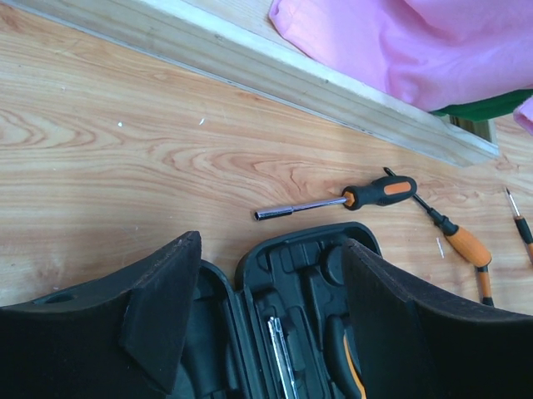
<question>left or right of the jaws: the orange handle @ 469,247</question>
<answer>Right.</answer>
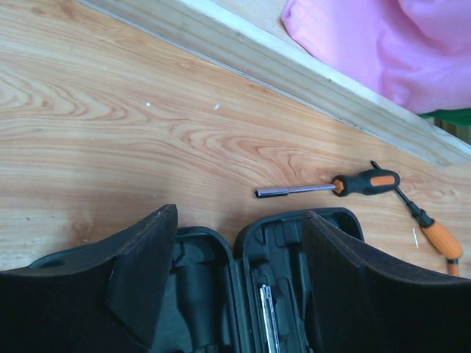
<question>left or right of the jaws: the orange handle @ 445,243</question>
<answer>Right.</answer>
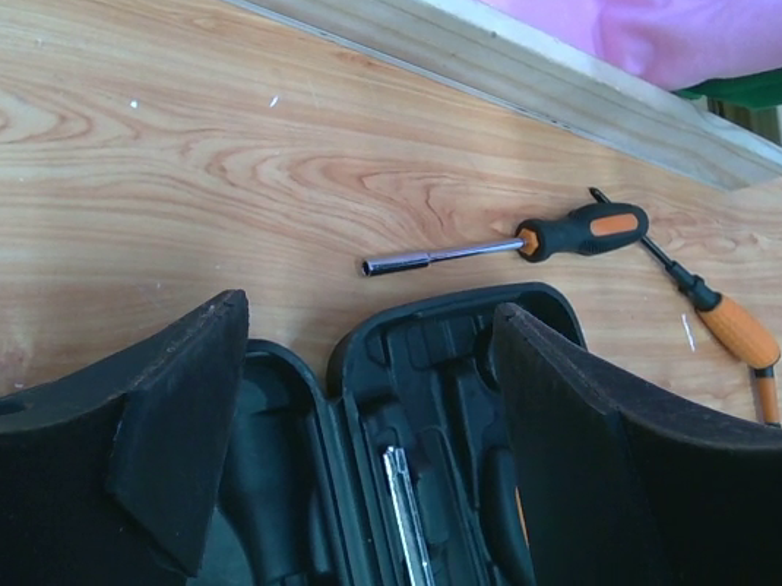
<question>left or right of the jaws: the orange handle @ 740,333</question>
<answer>Right.</answer>
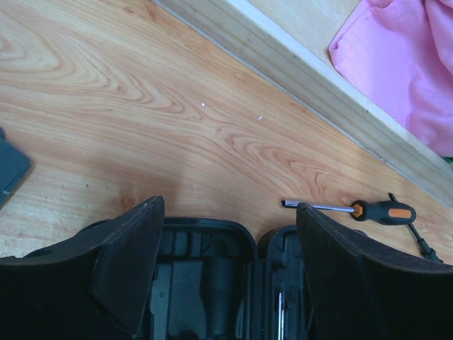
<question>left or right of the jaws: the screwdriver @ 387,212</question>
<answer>Right.</answer>
